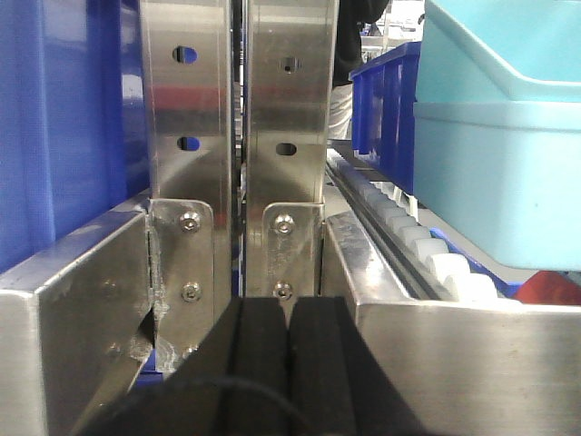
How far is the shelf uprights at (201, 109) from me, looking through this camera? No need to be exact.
Around 24 cm

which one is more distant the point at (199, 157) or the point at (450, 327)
The point at (199, 157)

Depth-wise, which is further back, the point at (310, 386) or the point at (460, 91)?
The point at (460, 91)

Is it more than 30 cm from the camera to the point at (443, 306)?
No

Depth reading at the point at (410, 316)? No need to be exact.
Around 15 cm

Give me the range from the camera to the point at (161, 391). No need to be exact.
Around 7 cm

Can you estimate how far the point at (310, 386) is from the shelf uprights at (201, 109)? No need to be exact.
Around 19 cm

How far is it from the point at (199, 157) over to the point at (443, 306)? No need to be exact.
Around 15 cm

